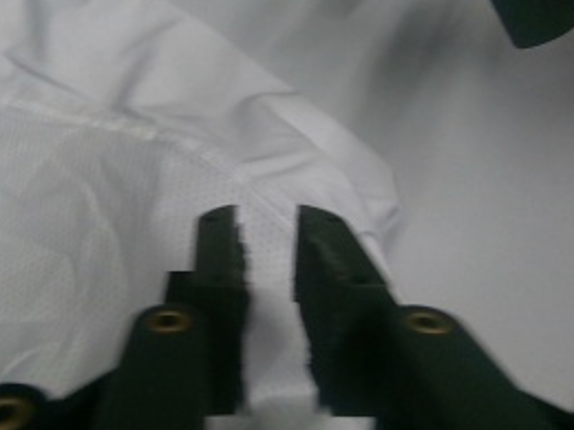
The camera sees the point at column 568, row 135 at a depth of 0.23 metres.
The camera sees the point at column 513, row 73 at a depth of 0.25 metres.
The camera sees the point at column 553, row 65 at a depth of 0.26 metres.
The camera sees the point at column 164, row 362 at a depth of 0.06 metres.
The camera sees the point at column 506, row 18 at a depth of 0.14 metres.
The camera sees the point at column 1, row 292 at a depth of 0.15 metres.
